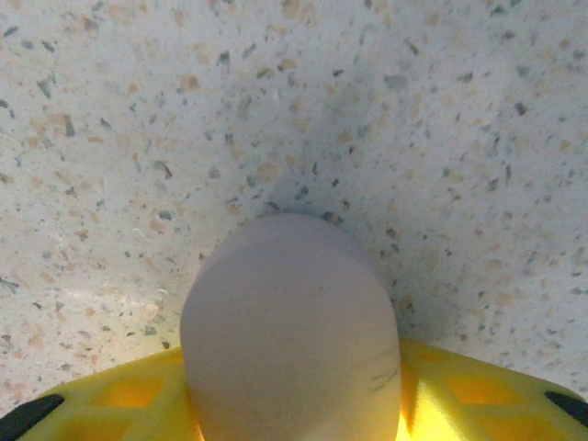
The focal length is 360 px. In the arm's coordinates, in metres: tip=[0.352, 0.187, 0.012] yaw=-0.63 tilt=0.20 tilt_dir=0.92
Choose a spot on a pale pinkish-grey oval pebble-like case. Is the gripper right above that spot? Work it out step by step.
Pale pinkish-grey oval pebble-like case: at (289, 322)
Going straight down, the gripper lands at: (300, 357)
Error right in the picture ≈ -0.001 m
Error up in the picture ≈ 0.024 m
Picture right, in the arm's axes = (cos(yaw), sin(yaw)) = (cos(-0.63), sin(-0.63)) = (0.808, -0.589)
Picture up, in the arm's axes = (-sin(yaw), cos(yaw)) = (0.589, 0.808)
Move = error right × picture right + error up × picture up = -0.001 × (0.808, -0.589) + 0.024 × (0.589, 0.808) = (0.013, 0.020) m
Goal = tip + move = (0.352, 0.187) + (0.013, 0.020) = (0.365, 0.207) m
Length of the move = √(0.013² + 0.020²) = 0.024 m
Lined up (within 0.02 m)? 0.024 ≥ 0.02, so no
